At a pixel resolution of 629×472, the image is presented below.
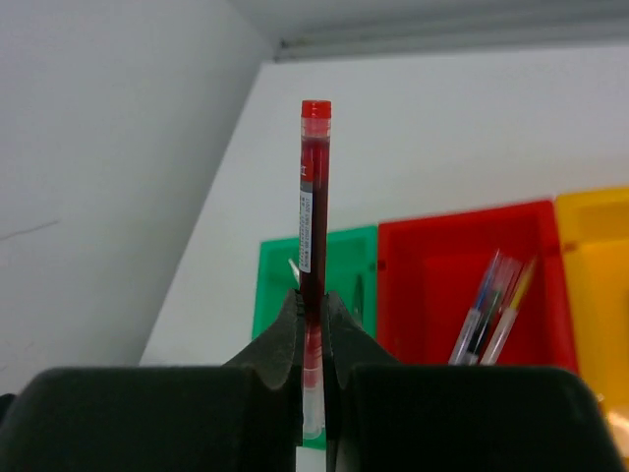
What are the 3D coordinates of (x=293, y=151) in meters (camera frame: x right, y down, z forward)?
(-0.032, -0.108, 0.483)

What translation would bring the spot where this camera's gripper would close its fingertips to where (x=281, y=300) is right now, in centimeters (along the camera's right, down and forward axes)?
(-3.4, 3.5, 21.8)

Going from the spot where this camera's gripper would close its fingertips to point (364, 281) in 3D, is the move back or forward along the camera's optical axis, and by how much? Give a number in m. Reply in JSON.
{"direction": "forward", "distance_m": 0.151}

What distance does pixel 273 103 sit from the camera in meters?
0.534

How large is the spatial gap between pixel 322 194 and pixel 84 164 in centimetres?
49.6

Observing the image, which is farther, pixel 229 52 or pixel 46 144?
pixel 229 52

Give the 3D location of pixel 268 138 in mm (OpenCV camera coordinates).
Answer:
(-67, -134, 516)

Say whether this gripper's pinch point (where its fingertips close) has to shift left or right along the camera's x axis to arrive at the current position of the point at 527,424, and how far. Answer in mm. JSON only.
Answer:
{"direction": "right", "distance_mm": 19}

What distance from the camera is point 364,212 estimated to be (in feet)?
1.307

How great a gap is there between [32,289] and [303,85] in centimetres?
44.0

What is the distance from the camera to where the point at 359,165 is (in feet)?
1.380

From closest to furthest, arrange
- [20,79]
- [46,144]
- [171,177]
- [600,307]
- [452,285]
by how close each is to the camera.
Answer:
[600,307] → [452,285] → [20,79] → [46,144] → [171,177]

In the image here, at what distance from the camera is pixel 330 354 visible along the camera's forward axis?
0.085 metres

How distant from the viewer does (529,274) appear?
29.7 centimetres

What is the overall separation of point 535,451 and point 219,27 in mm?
659

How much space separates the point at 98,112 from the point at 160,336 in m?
0.300

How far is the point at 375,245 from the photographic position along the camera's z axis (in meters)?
0.298

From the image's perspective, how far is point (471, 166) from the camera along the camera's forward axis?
0.351 meters

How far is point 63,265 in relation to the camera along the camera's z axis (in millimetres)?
510

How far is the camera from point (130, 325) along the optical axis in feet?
1.991

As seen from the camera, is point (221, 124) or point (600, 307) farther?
point (221, 124)

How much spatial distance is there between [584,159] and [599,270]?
0.090 metres

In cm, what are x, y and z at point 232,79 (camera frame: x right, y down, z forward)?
(-13.9, -25.5, 61.6)

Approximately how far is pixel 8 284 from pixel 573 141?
2.049ft

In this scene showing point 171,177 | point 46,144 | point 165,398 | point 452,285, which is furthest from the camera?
point 171,177

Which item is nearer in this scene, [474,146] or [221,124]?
[474,146]

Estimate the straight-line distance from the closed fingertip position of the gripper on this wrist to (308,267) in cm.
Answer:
3.0
